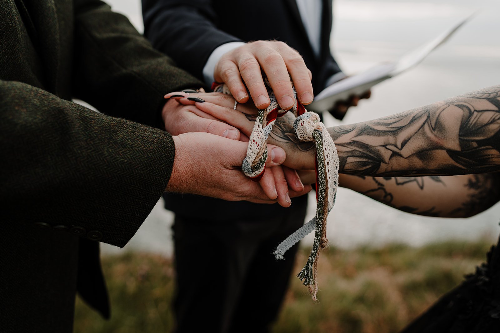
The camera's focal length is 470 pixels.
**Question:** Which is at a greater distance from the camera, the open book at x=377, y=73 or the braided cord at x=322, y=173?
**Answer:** The open book is more distant.

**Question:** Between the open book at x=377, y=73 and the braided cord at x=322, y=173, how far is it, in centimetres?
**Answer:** Looks like 24.8 centimetres.

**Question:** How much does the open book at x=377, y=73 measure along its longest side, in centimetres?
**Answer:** It measures roughly 29.7 centimetres.

